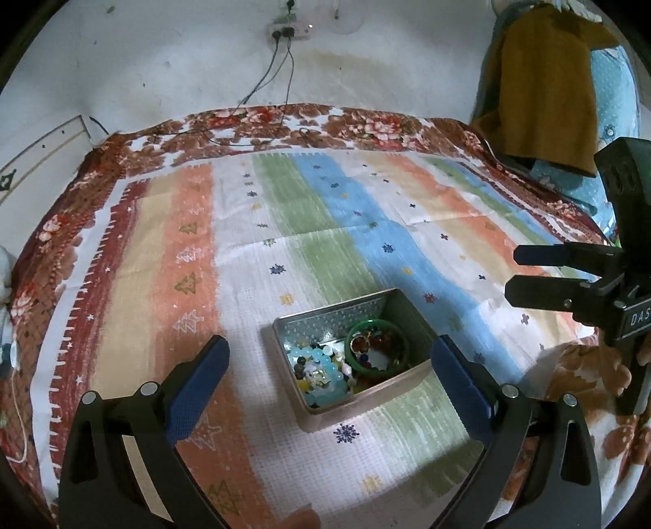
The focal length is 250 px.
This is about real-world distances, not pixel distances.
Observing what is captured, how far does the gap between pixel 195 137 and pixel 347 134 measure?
585 mm

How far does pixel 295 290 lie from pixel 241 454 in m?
0.214

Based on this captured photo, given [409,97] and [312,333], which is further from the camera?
[409,97]

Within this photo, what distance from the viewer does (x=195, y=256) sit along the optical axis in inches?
13.81

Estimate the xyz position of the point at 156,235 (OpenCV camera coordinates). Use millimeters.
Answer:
(-316, -61, 375)

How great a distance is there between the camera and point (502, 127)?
948 millimetres

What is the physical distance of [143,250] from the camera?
347 mm

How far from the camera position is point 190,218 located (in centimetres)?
41.8

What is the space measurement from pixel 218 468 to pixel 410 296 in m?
0.318

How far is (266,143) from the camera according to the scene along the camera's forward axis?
2.431 ft

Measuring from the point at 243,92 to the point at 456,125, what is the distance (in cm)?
107.3

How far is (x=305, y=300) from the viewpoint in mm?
320

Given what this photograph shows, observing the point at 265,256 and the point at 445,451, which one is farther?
the point at 265,256

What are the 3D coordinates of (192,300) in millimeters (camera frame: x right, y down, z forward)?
(-179, 41, 292)

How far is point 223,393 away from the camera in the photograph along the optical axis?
0.210 meters

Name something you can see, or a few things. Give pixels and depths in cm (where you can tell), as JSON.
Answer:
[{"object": "mustard garment", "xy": [545, 90]}, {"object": "floral blanket", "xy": [285, 123], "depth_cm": 86.9}, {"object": "pale blue bead bracelet", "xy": [326, 376]}, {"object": "green bangle", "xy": [376, 325]}, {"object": "small open metal box", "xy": [326, 322], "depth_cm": 25.2}, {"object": "striped cloth", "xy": [326, 228], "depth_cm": 43.8}]

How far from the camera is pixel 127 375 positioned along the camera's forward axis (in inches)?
7.57
